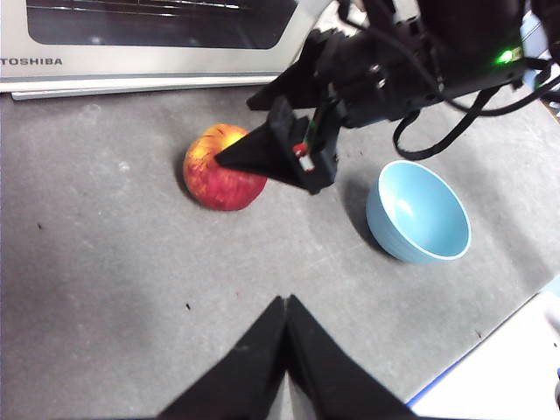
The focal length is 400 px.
Moving the blue bowl near (416,216) over to the apple requires a horizontal shift in the frame to the left.
The depth of the apple relative to the blue bowl near (416,216), from the camera's perspective: closer.
